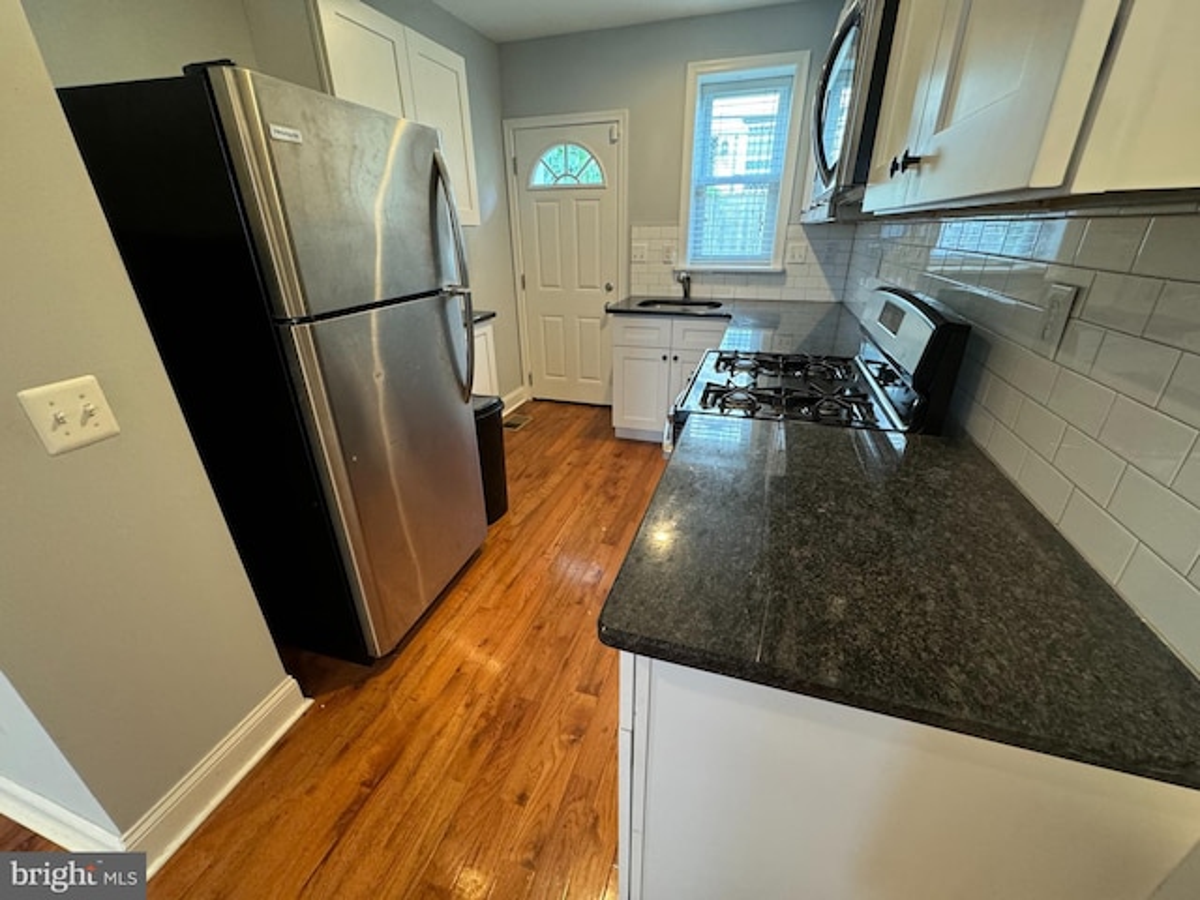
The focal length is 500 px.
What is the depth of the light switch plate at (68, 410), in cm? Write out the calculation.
Edge pixels: (31, 426), (107, 399)
True size ≈ 15.0 cm
Size in the image = √((107 − 31)² + (426 − 399)²) = 81 px
Depth = focal length × true size ÷ size in the image = 500 × 15.0 ÷ 81 = 92.6 cm
